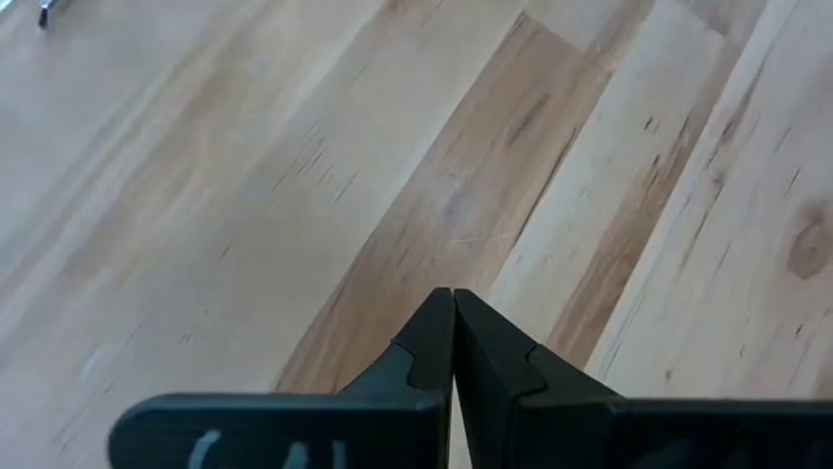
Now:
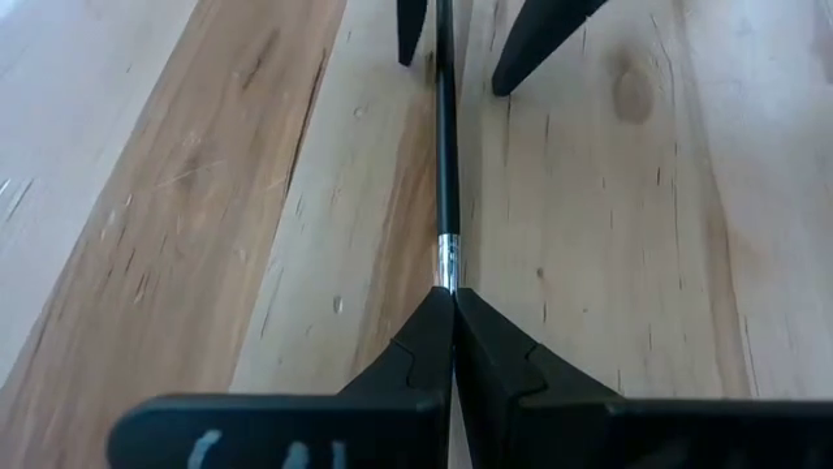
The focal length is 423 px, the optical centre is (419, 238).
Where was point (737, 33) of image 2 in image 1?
out of view
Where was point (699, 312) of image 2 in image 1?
hidden
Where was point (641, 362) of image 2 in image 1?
out of view
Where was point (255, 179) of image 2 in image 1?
[497, 228]
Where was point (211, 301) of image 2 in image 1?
hidden
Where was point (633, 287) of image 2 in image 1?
hidden
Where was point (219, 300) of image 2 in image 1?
hidden
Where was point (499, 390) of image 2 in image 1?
on the gripper
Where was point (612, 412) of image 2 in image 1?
on the gripper
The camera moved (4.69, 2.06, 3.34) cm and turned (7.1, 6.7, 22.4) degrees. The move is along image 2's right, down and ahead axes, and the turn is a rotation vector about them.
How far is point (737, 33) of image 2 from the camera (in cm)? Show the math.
Same point in image 1: out of view, so can't triangulate
Depth ≈ 15.0 cm
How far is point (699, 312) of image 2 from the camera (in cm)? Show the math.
Same point in image 1: hidden, so can't triangulate
Depth ≈ 11.1 cm
